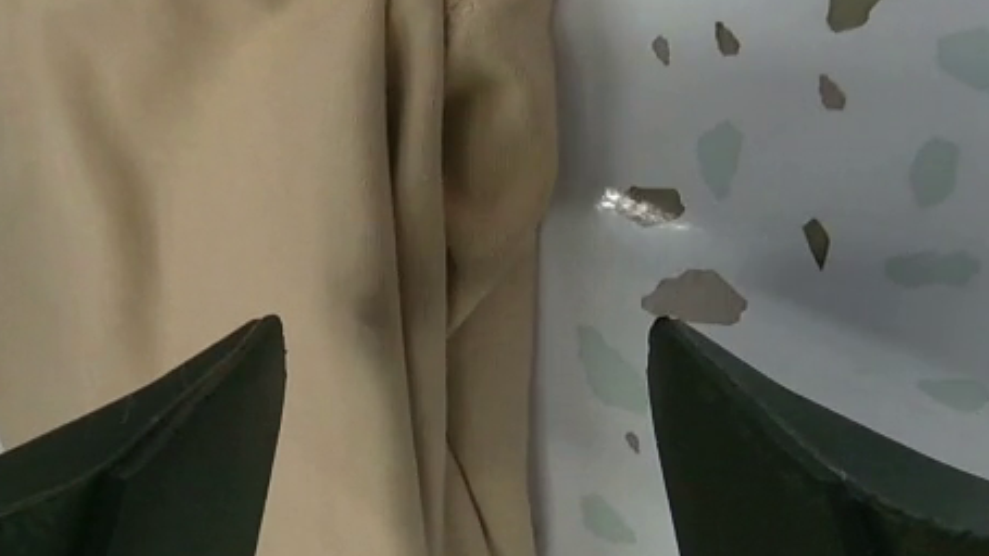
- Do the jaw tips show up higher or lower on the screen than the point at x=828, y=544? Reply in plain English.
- The jaw tips are higher in the picture.
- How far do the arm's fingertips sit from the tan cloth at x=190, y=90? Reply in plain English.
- Measured at the fingertips, my distance to the tan cloth at x=190, y=90 is 9.2 cm.
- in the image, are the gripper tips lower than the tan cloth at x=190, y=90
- Yes.
